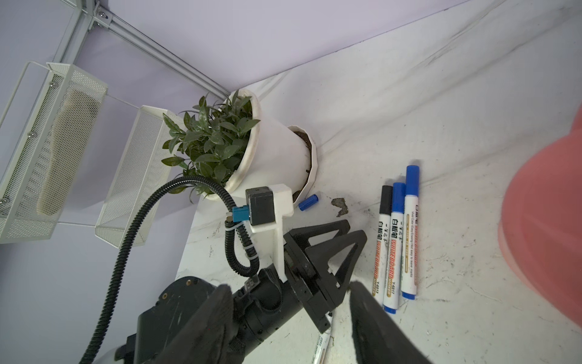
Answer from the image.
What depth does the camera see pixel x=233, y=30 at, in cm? About 44.1 centimetres
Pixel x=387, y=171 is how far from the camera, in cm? About 27.3 centimetres
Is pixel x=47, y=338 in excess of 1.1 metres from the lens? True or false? False
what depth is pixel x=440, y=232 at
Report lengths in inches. About 8.6 inches
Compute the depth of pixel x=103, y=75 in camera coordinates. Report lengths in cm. About 52.8 centimetres
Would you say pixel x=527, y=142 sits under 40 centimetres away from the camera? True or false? True
